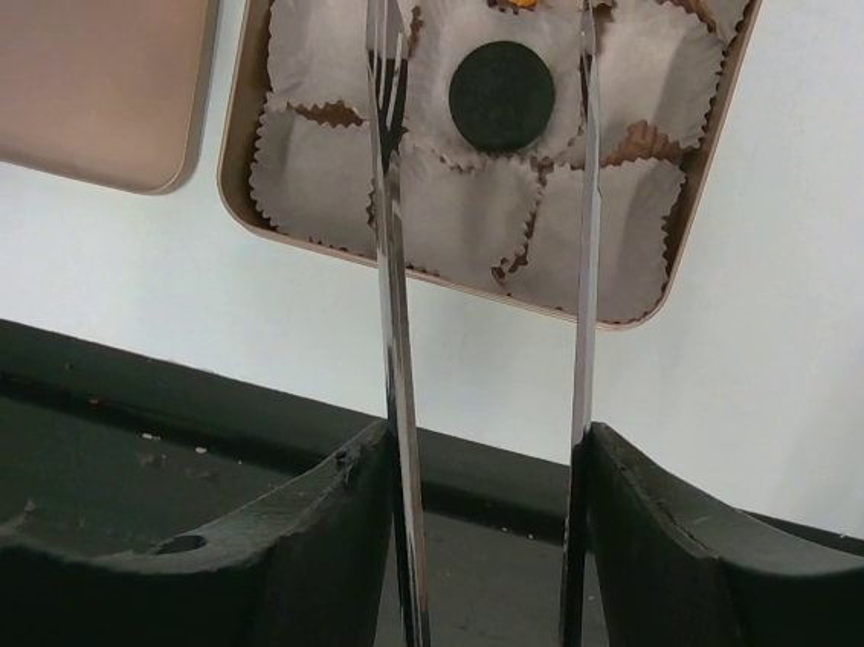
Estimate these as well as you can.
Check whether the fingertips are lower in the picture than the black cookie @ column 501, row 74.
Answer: Yes.
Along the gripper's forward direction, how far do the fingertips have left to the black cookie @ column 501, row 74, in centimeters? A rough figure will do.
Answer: The black cookie @ column 501, row 74: 18 cm.
